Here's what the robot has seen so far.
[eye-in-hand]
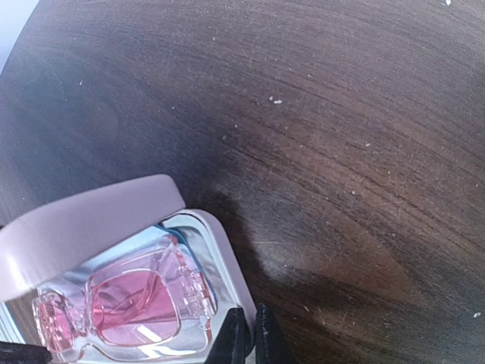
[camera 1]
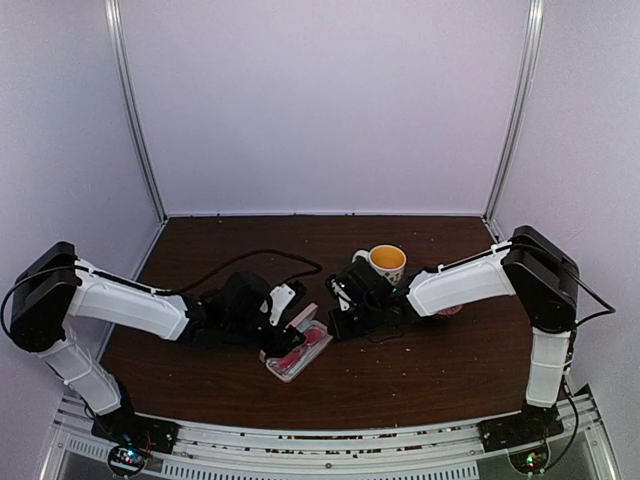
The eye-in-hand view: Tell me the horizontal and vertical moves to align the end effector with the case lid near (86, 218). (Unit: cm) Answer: 4.8 cm left, 5.1 cm up
